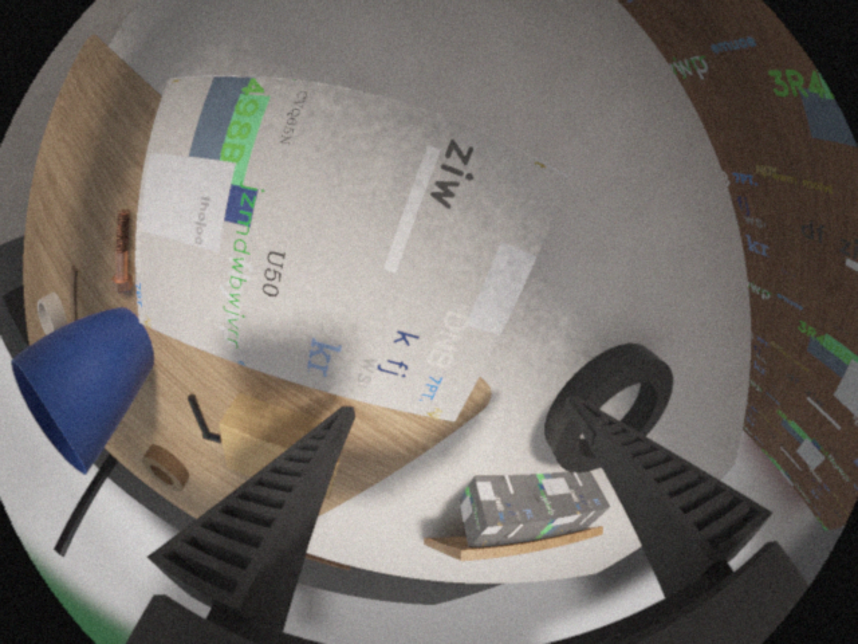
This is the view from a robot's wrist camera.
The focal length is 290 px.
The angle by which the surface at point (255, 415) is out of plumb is 0°.
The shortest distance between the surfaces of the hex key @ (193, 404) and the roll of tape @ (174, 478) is 8.5 centimeters.
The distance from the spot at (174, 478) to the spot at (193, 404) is 12.6 centimeters.
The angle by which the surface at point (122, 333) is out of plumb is 12°.
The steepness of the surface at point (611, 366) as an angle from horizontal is 89°.
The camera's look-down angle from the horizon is 65°.
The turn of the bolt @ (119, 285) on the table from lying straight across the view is 67°.
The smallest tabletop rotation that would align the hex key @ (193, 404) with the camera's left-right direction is 83°.
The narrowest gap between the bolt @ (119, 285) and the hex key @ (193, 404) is 8.6 centimeters.
